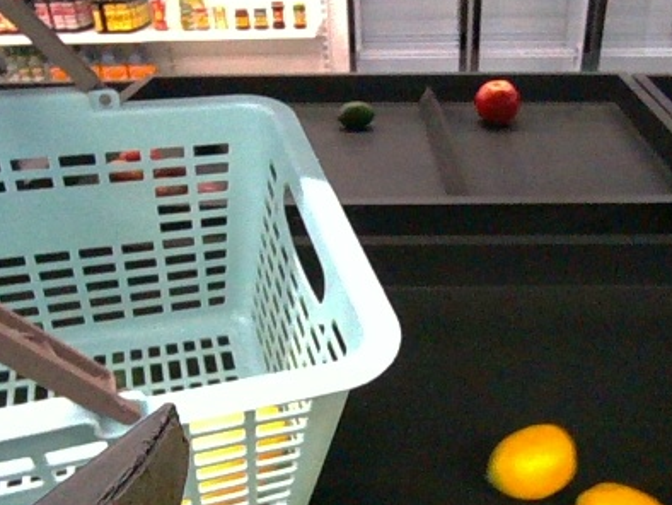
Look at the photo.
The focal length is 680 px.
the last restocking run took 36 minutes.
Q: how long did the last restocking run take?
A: 36 minutes
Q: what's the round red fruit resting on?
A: it's on the black display surface at the back.
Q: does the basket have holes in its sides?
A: yes, its sides are full of holes.
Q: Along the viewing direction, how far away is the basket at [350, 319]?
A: About 345 mm.
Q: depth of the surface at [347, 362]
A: It's about 304 mm away.
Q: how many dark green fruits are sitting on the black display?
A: just one
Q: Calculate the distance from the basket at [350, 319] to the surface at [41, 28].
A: Somewhere around 282 mm.
